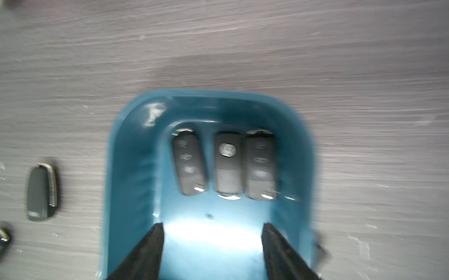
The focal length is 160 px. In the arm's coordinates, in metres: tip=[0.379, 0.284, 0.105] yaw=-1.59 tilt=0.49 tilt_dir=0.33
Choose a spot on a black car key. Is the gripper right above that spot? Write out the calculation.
Black car key: at (187, 155)
Going straight down, the gripper lands at: (231, 193)
Gap right in the image: about -0.045 m
Gap up in the image: about 0.036 m
Image right, in the arm's axes = (cos(yaw), sin(yaw)) = (cos(-1.59), sin(-1.59)) = (-0.019, -1.000)
Image up, in the arm's axes = (-sin(yaw), cos(yaw)) = (1.000, -0.019)
Move = gap right * image right + gap up * image up = -0.045 * (-0.019, -1.000) + 0.036 * (1.000, -0.019) = (0.037, 0.044) m
Target = tip + move = (0.379, 0.284) + (0.037, 0.044) = (0.416, 0.328) m
Length of the move = sqrt(0.037^2 + 0.044^2) = 0.057 m
Lined up (within 0.02 m)? 0.057 >= 0.02, so no
